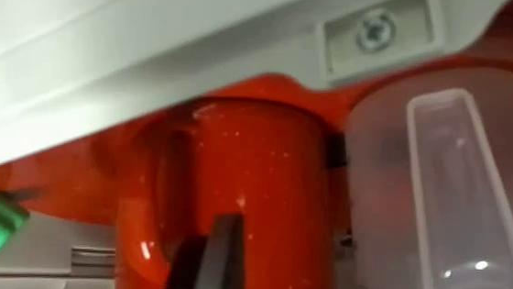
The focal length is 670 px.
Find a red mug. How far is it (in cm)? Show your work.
Position in the image: (227, 156)
Edge pixels: (116, 217), (332, 217)
Span in pixels = 332 - 116 = 216 px
True span ~ 7.6 cm
Distance from the camera = focal length * true span / span in pixels = 670 * 7.6 / 216 = 23.6 cm
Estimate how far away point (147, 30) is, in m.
0.12
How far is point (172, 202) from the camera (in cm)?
21.1
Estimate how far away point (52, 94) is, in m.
0.14
